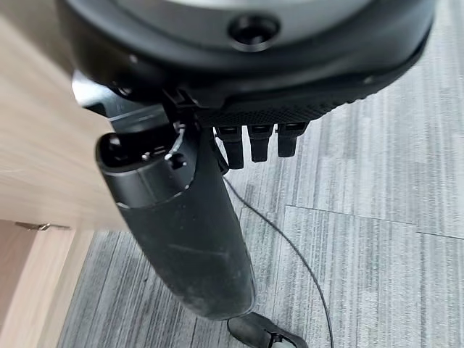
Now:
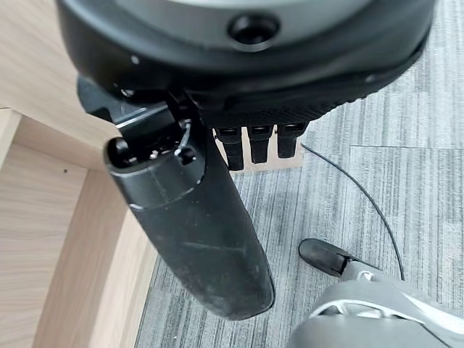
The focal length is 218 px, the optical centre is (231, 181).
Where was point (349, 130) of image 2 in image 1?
[285, 188]
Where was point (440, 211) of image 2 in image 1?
[360, 279]
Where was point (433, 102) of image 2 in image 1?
[358, 170]
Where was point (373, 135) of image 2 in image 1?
[306, 196]
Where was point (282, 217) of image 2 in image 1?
hidden
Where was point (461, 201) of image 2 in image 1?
[377, 270]
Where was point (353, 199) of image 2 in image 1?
[286, 262]
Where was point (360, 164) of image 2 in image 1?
[293, 225]
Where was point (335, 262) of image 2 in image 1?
[262, 341]
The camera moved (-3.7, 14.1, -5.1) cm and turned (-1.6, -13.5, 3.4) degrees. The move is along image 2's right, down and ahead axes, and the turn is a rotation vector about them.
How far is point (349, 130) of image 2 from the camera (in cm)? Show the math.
In image 1: (285, 188)
Lens distortion: small
Without the rotation = (285, 188) rotated by (1.6, 13.5, -3.4) degrees = (344, 177)
Disparity in y = 177 − 130 = 47 px
Pixels from centre = 177 − 181 = -4 px
Depth = (focal length × move down − pixels from centre × move ahead) ÷ disparity = (218 × 14.1 − (-4) × (-5.1)) ÷ 47 = (3073.8 − 20.4) ÷ 47 = 3053.4 ÷ 47 = 65.0 cm
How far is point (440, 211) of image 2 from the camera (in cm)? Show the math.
In image 1: (360, 279)
Lens distortion: small
Without the rotation = (360, 279) rotated by (1.6, 13.5, -3.4) degrees = (447, 280)
Disparity in y = 280 − 211 = 69 px
Pixels from centre = 280 − 181 = 99 px
Depth = (focal length × move down − pixels from centre × move ahead) ÷ disparity = (218 × 14.1 − 99 × (-5.1)) ÷ 69 = (3073.8 − (-504.9)) ÷ 69 = 3578.7 ÷ 69 = 51.9 cm
